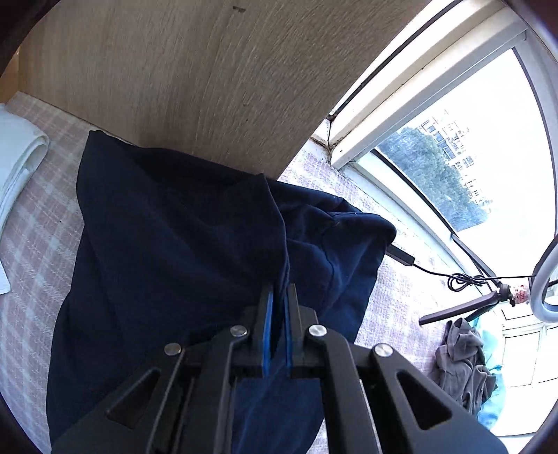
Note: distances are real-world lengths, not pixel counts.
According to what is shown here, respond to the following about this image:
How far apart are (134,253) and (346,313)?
0.191 m

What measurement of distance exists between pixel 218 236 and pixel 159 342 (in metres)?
0.089

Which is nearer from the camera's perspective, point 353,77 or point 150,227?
point 353,77

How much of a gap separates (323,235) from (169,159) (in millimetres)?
149

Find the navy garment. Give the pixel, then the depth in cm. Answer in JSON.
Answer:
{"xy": [174, 244], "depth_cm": 13.9}

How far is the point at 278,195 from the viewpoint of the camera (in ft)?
0.591

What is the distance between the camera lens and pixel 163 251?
5.25 inches

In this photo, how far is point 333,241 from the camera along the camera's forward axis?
19.5cm

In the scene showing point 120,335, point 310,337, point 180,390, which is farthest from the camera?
point 120,335

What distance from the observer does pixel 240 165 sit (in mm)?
167

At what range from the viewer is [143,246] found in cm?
12.9

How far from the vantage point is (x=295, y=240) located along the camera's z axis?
18.0 cm

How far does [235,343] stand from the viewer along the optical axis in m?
0.073

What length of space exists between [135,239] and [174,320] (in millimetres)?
64

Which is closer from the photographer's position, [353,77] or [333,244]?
[353,77]

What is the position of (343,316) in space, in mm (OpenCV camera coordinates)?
(62, 82, 189)

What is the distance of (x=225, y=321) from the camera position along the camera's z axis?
0.449ft

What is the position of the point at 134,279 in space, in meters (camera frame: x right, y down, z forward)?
(-0.103, 0.034, 0.125)

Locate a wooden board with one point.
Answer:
(174, 70)
